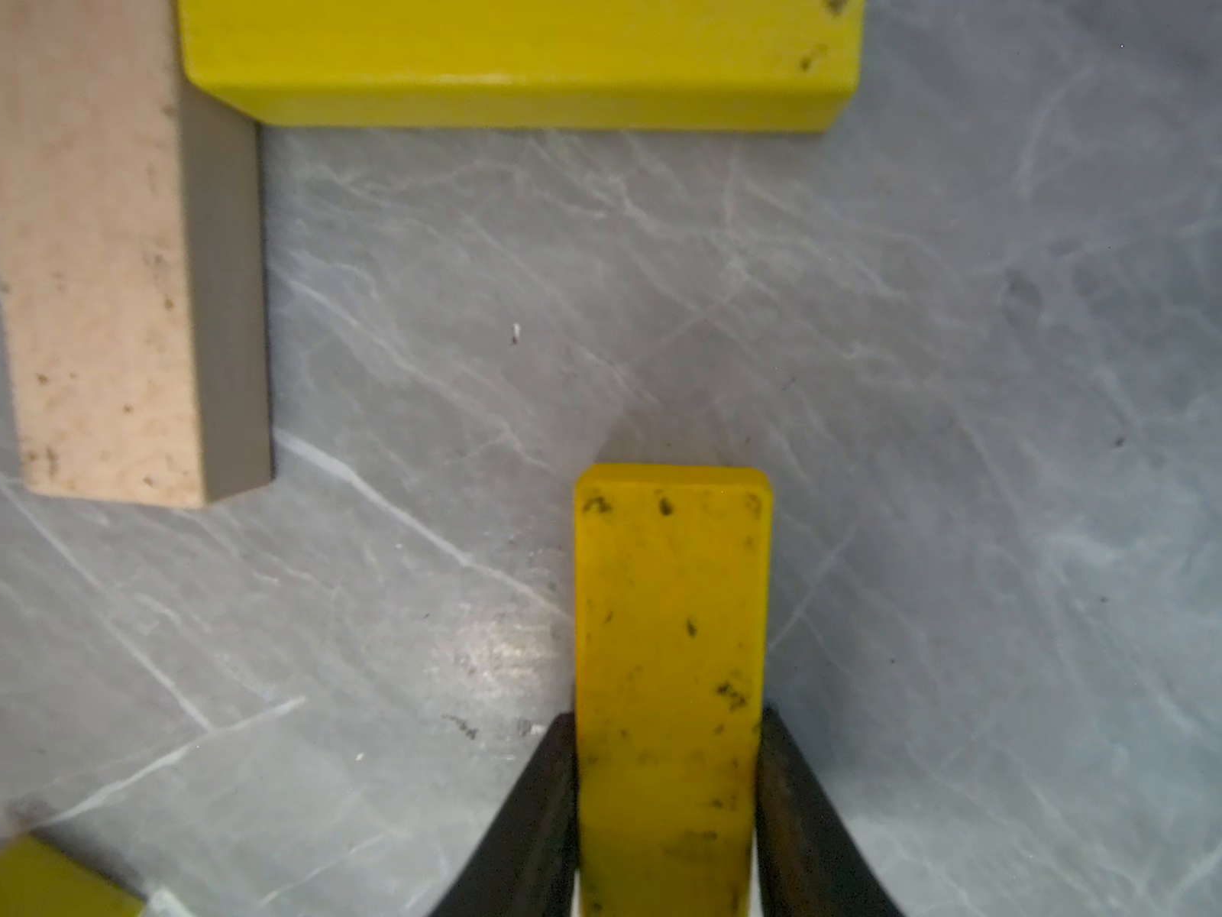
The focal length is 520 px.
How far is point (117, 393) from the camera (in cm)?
8.0
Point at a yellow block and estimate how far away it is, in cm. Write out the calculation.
Location: (692, 65)
Endpoints: (185, 65), (858, 65)
Span in the image = 858 - 185 = 673 px
Actual span ~ 9.3 cm
Depth = focal length * actual span / span in the image = 520 * 9.3 / 673 = 7.2 cm
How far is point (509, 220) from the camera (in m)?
0.087
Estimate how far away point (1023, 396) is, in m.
0.089
